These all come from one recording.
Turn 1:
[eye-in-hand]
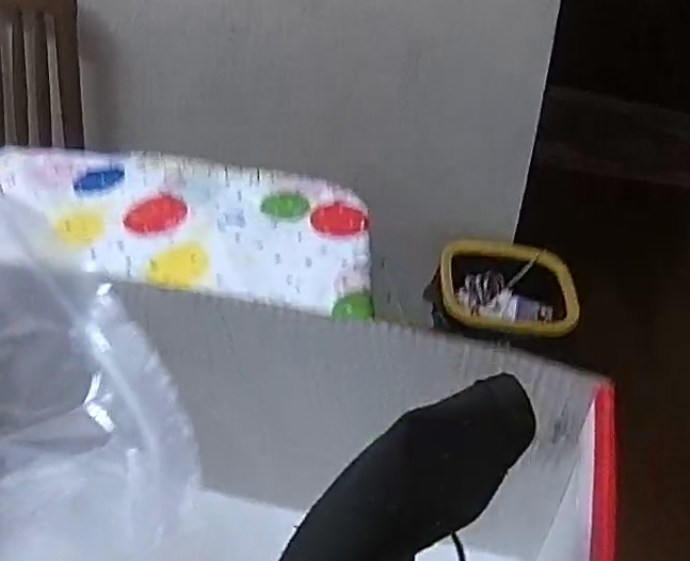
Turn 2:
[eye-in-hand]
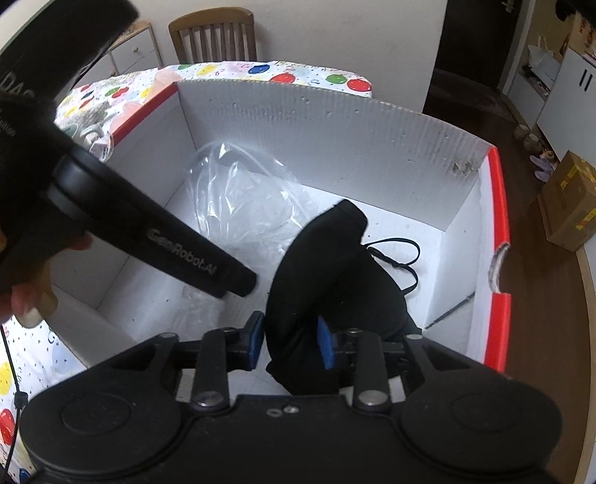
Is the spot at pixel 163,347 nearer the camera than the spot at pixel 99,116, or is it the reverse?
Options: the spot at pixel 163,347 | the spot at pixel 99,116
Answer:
the spot at pixel 163,347
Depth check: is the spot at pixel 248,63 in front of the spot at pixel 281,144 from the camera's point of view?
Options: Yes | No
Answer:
No
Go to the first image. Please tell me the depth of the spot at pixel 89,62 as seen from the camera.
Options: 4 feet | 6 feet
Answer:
4 feet
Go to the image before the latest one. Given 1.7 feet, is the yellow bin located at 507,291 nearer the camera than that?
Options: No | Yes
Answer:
No
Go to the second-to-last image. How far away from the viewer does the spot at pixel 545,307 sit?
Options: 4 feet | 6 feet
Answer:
4 feet
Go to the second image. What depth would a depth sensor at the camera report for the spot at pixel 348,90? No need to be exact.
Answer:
1 foot
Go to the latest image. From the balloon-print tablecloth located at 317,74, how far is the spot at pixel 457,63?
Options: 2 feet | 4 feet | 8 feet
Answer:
8 feet
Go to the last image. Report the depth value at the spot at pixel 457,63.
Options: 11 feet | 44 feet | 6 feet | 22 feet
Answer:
6 feet
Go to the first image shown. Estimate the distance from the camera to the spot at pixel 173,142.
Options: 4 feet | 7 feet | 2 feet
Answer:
4 feet
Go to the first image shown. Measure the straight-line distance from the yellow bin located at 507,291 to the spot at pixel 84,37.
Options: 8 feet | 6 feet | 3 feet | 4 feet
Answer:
3 feet
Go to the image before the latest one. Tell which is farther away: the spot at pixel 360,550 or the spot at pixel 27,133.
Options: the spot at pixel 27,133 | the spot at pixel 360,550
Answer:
the spot at pixel 27,133
